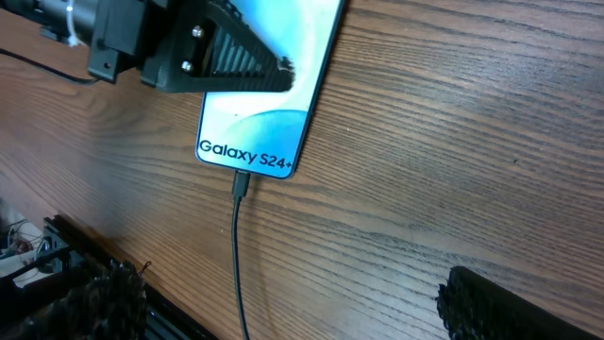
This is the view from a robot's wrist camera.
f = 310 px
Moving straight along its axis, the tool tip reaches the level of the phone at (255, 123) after 148 millimeters.
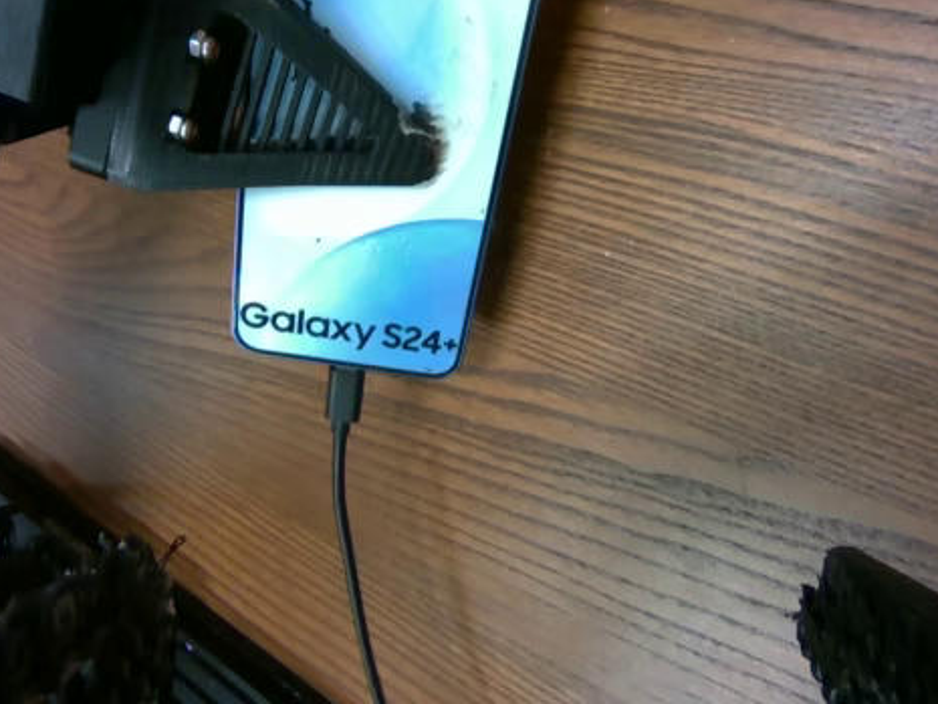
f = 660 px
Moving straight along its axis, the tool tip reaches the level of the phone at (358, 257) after 118 millimeters.
